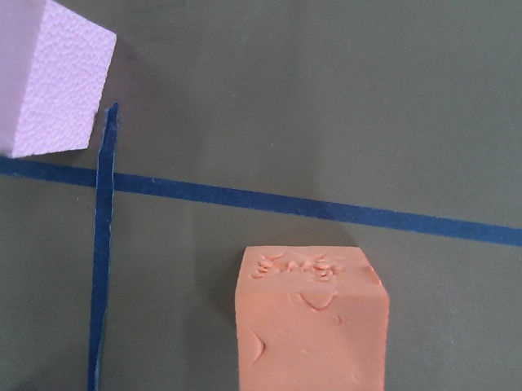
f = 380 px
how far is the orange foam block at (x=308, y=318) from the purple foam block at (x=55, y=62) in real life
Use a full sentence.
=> The actual distance between the purple foam block at (x=55, y=62) and the orange foam block at (x=308, y=318) is close to 14.2 cm.
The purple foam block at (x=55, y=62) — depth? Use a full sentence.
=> From the lens, the purple foam block at (x=55, y=62) is about 14.8 cm away.
